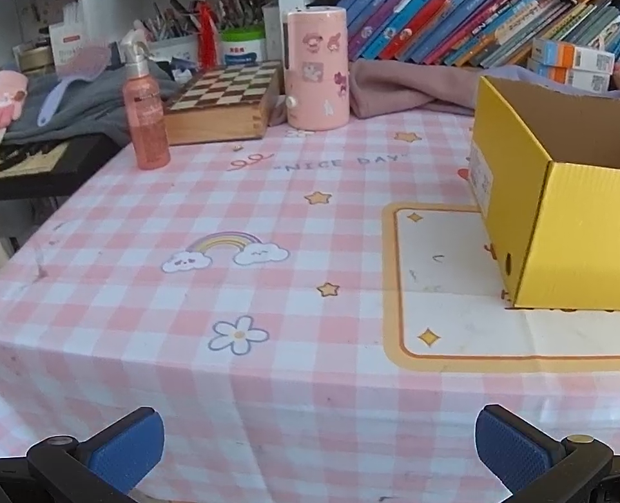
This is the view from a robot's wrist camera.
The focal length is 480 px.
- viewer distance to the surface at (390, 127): 63.6cm.
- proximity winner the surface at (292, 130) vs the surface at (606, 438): The surface at (606, 438).
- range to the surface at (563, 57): 68.4cm.
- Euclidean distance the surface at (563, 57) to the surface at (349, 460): 72.1cm.
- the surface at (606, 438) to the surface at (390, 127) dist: 48.0cm.
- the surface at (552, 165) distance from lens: 26.3cm.
